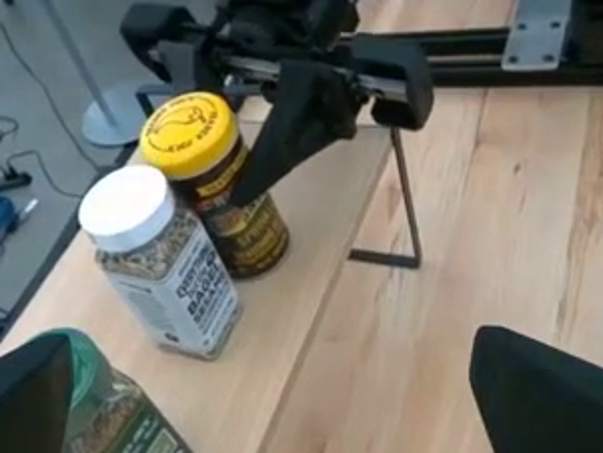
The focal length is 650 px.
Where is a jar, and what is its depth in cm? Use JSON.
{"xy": [161, 265], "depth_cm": 30.5}
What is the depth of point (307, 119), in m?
0.342
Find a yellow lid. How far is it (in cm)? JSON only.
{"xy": [187, 131], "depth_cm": 31.6}
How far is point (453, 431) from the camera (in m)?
0.442
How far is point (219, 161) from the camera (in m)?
0.318
